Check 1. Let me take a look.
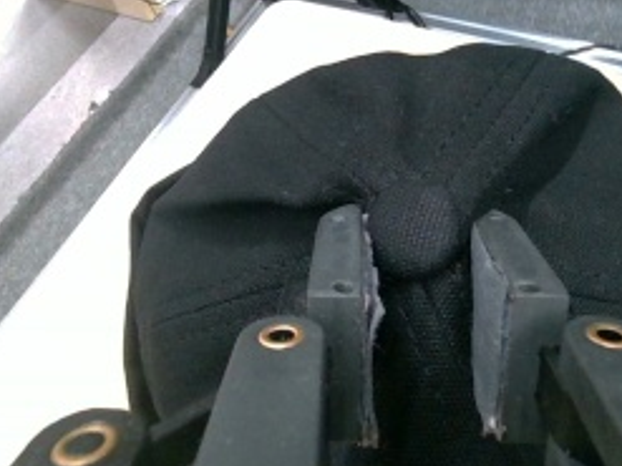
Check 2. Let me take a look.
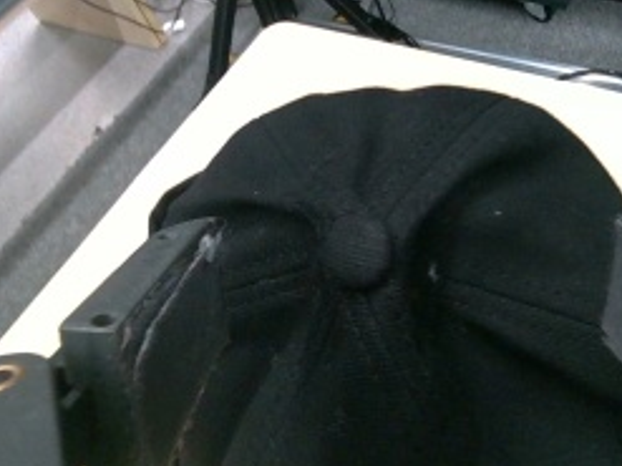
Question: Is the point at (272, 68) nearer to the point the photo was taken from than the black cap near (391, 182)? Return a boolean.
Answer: False

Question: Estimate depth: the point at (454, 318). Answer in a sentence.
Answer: It's 137 mm away.

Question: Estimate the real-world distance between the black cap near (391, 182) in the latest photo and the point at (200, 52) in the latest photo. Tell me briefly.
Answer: Straight line: 1574 mm.

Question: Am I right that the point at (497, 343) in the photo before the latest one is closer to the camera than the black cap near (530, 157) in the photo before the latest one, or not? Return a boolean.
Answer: True

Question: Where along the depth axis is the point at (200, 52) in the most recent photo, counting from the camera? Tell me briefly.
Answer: About 1588 mm from the camera.

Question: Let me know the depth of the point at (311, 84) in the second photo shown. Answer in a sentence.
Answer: The point at (311, 84) in the second photo shown sits about 539 mm away.

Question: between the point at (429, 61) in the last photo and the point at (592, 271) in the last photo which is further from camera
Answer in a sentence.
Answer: The farther one is the point at (429, 61) in the last photo.

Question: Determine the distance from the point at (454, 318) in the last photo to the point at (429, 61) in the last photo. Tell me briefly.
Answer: Roughly 424 mm.

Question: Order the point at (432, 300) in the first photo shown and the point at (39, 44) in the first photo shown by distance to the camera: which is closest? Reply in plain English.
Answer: Looks like the point at (432, 300) in the first photo shown.

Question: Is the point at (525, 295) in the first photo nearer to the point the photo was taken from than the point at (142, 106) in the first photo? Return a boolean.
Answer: True

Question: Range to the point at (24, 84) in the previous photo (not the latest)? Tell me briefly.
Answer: Around 1611 mm.

